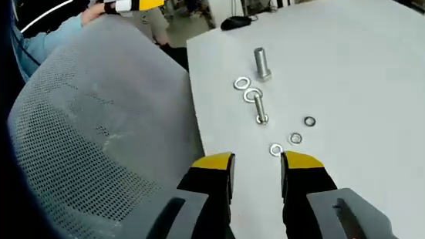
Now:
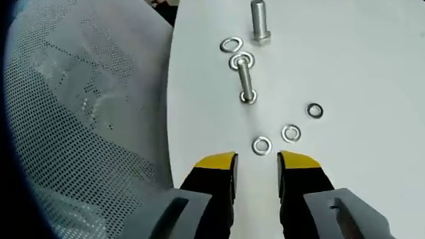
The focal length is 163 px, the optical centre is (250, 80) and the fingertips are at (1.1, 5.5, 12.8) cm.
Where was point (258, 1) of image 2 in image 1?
[259, 50]
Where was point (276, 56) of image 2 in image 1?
[278, 87]
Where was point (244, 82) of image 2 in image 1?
[259, 109]
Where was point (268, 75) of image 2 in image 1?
[274, 103]
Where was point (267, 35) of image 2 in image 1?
[268, 73]
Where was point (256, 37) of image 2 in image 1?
[260, 75]
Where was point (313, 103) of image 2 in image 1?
[308, 116]
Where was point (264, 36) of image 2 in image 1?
[266, 74]
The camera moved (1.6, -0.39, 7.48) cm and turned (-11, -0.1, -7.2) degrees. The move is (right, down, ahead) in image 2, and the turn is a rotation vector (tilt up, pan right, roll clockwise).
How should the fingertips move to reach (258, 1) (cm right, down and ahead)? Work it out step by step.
Match in image 1: (259, 50)
Lens distortion: too large to triangulate
Depth ~ 19.1 cm
Right of the camera ~ 0.9 cm
Down from the camera ~ -10.0 cm
Offset = (right, down, depth) - fingertips = (0.9, -10.0, 19.1) - (1.1, 5.5, 12.8) = (-0.2, -15.5, 6.3) cm
Would the fingertips close on that exact spot? no
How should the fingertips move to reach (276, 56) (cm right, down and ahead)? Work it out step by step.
Match in image 1: (278, 87)
Lens distortion: small
Without the rotation = (278, 87) rotated by (11, 0.1, 7.2) degrees = (279, 59)
Parallax in x = 279 - 276 = 3 px, too small to triangulate
Depth ~ 22.1 cm
Right of the camera = (x - centre x) * depth / focal length = (276 - 250) * 22.1 / 163 = 3.5 cm
Down from the camera = (y - centre y) * depth / focal length = (56 - 80) * 22.1 / 163 = -3.3 cm
Offset = (right, down, depth) - fingertips = (3.5, -3.3, 22.1) - (1.1, 5.5, 12.8) = (2.4, -8.8, 9.3) cm
Would the fingertips close on that exact spot? no
